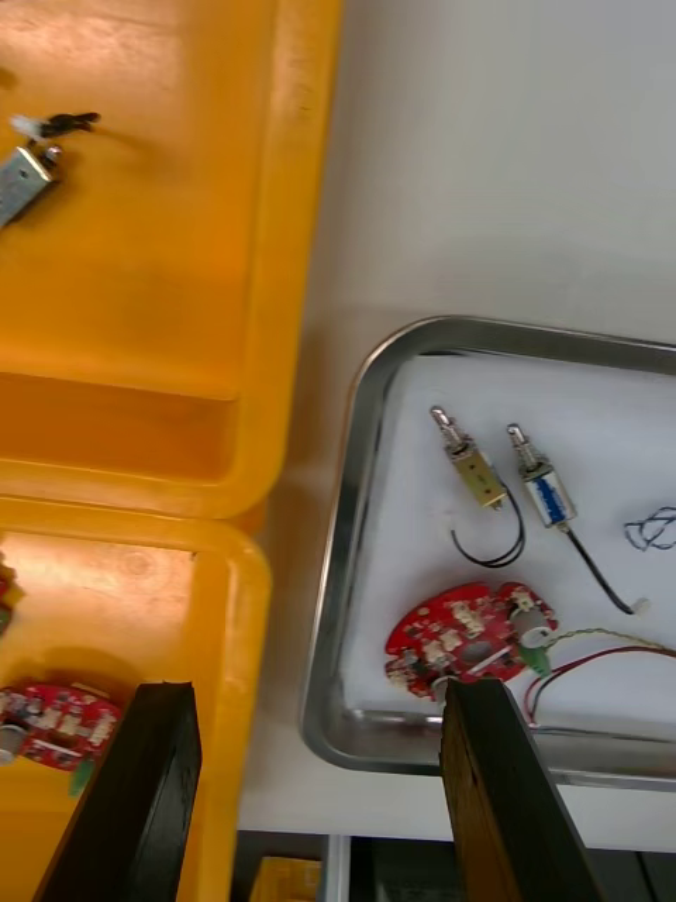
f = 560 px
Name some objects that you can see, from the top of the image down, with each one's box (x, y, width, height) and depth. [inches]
orange plastic bin: [0, 0, 339, 519]; 9.0 in
black wire: [41, 113, 59, 27]; 7.8 in
small metal solenoid: [0, 113, 100, 117]; 7.6 in
metal tray: [301, 317, 375, 474]; 12.3 in
small metal solenoid: [430, 406, 77, 104]; 9.6 in
small metal solenoid: [507, 423, 69, 104]; 10.0 in
black wire: [451, 483, 74, 86]; 11.2 in
orange plastic bin: [0, 499, 269, 403]; 11.5 in
black wire: [562, 526, 73, 88]; 11.0 in
red circuit board: [384, 582, 174, 116]; 11.3 in
red circuit board: [0, 684, 121, 87]; 12.1 in

